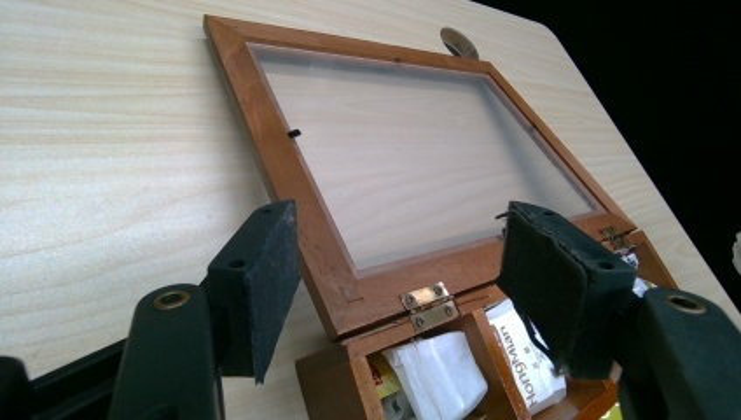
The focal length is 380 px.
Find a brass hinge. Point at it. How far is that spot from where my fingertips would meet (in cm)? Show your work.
Where the fingertips would meet: pixel (402, 235), depth ≈ 11.4 cm
Brass hinge: pixel (429, 301), depth ≈ 15.4 cm
Forward = object depth − fingertip depth = 15.4 − 11.4 = 4.0 cm
Right of the fingertips ≈ 1.4 cm
Down from the fingertips ≈ 3.0 cm
Total distance = √(forward² + right² + down²) = √(4.0² + 1.4² + 3.0²) = 5.2 cm
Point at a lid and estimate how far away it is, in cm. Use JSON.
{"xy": [402, 142], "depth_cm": 26.9}
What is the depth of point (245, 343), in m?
0.07
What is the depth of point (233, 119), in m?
0.21
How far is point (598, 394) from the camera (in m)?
0.18
